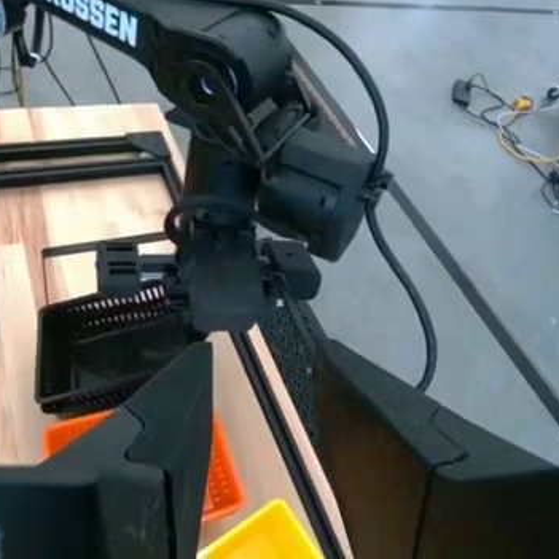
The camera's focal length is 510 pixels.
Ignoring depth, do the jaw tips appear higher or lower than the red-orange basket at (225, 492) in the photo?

higher

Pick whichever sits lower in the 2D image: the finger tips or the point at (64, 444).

the point at (64, 444)

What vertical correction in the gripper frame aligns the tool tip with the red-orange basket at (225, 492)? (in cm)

down: 29.1 centimetres

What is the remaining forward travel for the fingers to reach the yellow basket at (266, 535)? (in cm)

approximately 24.4 centimetres

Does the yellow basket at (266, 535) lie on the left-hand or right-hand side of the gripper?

right

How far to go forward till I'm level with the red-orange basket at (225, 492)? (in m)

approximately 0.267 metres

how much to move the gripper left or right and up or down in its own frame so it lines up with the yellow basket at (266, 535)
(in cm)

right: 3.3 centimetres / down: 31.8 centimetres

